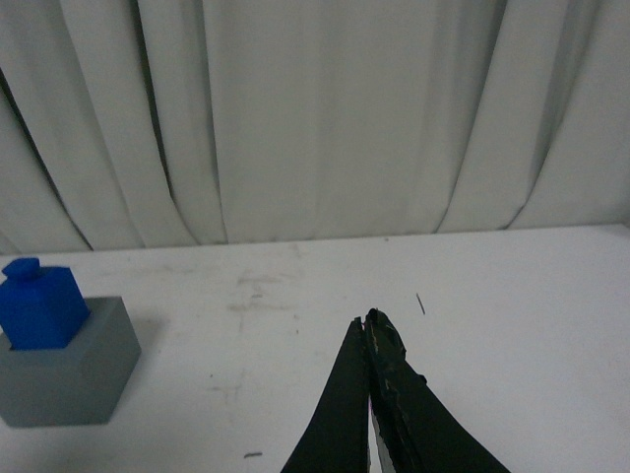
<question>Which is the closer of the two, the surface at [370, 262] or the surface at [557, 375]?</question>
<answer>the surface at [557, 375]</answer>
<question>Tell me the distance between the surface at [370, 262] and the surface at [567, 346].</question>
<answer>26.0 cm</answer>
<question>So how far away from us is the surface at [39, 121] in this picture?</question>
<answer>47.3 cm</answer>
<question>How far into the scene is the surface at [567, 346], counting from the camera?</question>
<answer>43.1 cm</answer>
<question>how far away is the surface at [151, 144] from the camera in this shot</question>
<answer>48.8 cm</answer>
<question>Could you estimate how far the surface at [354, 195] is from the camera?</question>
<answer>57.4 cm</answer>
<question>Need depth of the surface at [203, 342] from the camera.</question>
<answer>44.3 cm</answer>
